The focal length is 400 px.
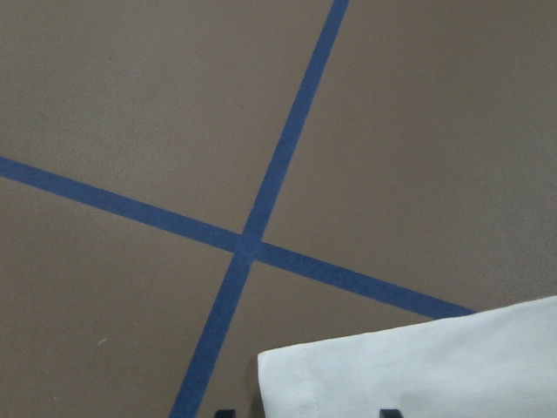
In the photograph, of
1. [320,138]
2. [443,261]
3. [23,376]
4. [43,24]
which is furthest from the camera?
[43,24]

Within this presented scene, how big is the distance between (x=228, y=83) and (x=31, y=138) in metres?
0.108

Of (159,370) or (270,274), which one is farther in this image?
(270,274)

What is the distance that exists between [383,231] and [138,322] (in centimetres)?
12.0

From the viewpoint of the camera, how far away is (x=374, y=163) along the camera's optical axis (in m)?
0.216

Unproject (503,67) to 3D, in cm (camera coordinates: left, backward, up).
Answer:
(-14.2, -25.5, 9.1)

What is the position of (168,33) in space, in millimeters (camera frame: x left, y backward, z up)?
(68, -249, 109)

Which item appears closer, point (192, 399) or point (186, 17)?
point (192, 399)

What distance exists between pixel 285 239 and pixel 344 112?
0.086 m

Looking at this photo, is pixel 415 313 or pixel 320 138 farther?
pixel 320 138

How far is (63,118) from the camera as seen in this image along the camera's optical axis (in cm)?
21.6

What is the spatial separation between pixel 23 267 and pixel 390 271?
0.166 m

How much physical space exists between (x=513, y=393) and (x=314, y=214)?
11.5 cm

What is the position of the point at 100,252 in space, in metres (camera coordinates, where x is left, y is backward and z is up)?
(0.081, -0.185, -0.019)

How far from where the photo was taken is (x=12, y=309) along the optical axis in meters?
0.171

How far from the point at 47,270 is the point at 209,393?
9.0cm

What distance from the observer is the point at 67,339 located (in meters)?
0.168

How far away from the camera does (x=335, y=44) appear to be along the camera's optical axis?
0.254m

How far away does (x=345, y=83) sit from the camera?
0.788 ft

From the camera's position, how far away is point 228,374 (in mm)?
166

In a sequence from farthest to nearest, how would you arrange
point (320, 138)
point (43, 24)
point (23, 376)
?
1. point (43, 24)
2. point (320, 138)
3. point (23, 376)

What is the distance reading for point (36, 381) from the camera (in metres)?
0.160

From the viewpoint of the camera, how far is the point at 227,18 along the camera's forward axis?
0.257 metres
